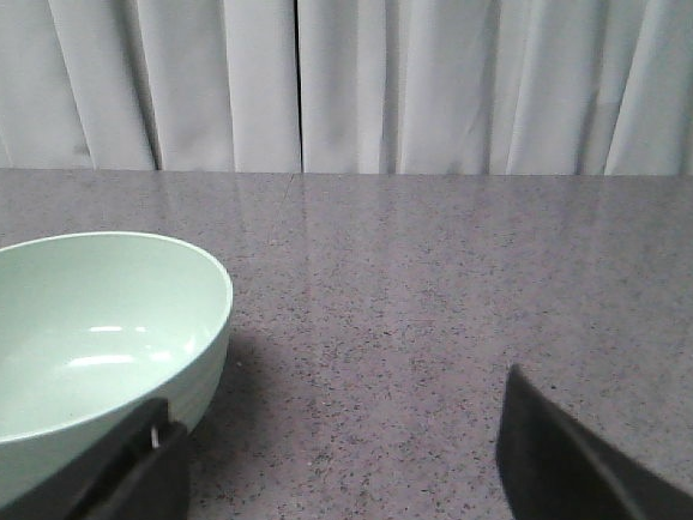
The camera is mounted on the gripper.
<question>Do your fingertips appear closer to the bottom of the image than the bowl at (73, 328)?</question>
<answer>Yes.</answer>
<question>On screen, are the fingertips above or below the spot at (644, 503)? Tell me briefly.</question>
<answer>The fingertips appear above the spot at (644, 503) in the image.</answer>
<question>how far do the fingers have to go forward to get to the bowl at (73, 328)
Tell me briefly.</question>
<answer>Roughly 27.9 cm ahead of the tips.</answer>
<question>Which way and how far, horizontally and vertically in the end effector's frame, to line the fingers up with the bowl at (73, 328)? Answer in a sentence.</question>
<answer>The gripper should go 18.4 cm left and 11.2 cm down.</answer>
